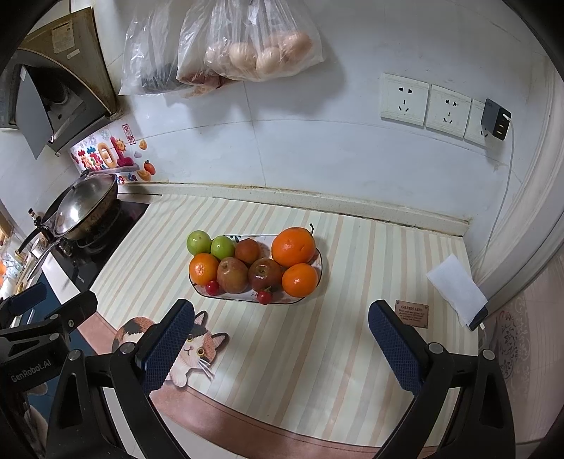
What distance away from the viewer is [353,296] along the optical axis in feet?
1.261

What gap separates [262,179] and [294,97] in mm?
235

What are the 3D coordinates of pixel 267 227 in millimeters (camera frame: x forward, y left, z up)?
(527, 31, 29)

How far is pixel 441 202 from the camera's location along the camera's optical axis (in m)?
0.400

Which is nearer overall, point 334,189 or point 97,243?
point 334,189

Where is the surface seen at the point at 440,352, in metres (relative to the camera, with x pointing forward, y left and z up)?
(0.061, -0.064, -0.045)

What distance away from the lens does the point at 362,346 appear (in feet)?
1.046

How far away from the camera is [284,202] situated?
564 mm

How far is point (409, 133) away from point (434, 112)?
0.236 ft

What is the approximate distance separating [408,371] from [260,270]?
32.3 centimetres

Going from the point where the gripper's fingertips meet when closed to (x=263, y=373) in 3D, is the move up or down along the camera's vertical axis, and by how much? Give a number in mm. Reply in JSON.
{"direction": "down", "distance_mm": 184}

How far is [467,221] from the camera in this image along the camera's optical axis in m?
0.399

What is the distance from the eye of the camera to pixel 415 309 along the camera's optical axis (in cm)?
34.1

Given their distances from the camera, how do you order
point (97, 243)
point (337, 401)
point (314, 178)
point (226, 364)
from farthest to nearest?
point (97, 243) → point (314, 178) → point (226, 364) → point (337, 401)

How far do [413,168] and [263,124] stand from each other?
332 millimetres

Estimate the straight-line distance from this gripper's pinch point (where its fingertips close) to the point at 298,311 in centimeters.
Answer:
27.0

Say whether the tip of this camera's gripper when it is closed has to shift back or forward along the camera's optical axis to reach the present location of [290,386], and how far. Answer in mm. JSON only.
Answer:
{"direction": "forward", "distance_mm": 163}

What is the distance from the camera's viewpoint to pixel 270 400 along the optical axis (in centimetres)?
28.0

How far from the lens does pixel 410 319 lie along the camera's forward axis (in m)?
0.332

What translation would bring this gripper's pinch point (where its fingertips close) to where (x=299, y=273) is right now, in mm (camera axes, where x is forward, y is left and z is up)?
(227, -30, -19)

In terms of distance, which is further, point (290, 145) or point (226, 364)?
point (290, 145)

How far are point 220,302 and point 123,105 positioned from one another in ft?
2.131

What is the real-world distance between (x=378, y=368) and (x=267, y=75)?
0.500 m

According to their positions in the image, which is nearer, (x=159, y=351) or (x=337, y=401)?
(x=159, y=351)

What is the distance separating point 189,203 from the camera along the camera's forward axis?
2.105 ft

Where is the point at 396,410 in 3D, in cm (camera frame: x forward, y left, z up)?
(23.1, -18.7, -27.4)

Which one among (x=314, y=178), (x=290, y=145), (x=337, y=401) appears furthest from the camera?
(x=314, y=178)
